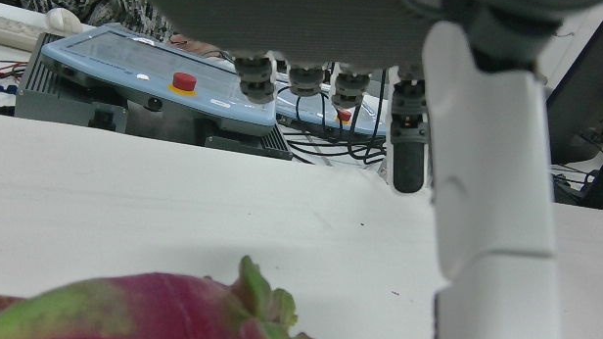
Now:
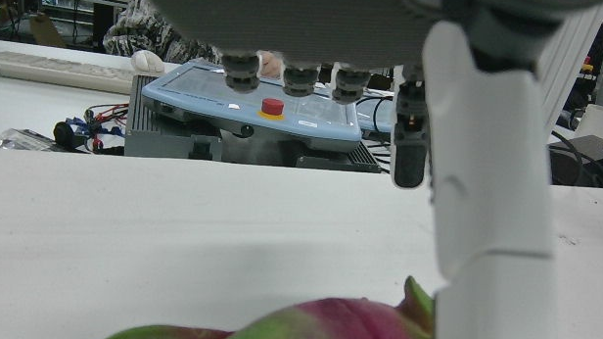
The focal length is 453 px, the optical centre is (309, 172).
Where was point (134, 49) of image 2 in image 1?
[53, 6]
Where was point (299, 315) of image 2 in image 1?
[103, 287]
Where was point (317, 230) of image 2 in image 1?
[207, 210]
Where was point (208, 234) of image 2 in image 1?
[84, 205]
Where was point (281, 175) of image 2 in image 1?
[181, 152]
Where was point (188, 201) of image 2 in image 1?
[69, 169]
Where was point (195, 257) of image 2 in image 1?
[63, 227]
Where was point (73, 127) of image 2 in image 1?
out of view
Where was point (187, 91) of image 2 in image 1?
[94, 55]
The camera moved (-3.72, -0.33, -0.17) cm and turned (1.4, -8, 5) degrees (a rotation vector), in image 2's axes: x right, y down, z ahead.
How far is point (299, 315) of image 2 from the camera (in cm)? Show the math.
Same point in image 1: (103, 287)
Lens distortion: small
Without the rotation = (103, 287) rotated by (-1.4, 8, -5) degrees = (185, 307)
Disparity in x = 185 - 299 = -114 px
Pixels from centre = 185 - 309 = -124 px
Depth = (focal length * move right - pixels from centre * move ahead) / disparity = (453 * (-3.72) - (-124) * (-0.17)) / (-114) = (-1685.16 - 21.08) / (-114) = -1706.24 / (-114) = 15.0 cm
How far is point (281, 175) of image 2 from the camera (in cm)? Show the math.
Same point in image 1: (181, 152)
Lens distortion: small
Without the rotation = (181, 152) rotated by (-1.4, 8, -5) degrees = (246, 172)
Disparity in x = 246 - 281 = -35 px
Pixels from centre = 246 - 309 = -63 px
Depth = (focal length * move right - pixels from centre * move ahead) / disparity = (453 * (-3.72) - (-63) * (-0.17)) / (-35) = (-1685.16 - 10.71) / (-35) = -1695.87 / (-35) = 48.5 cm
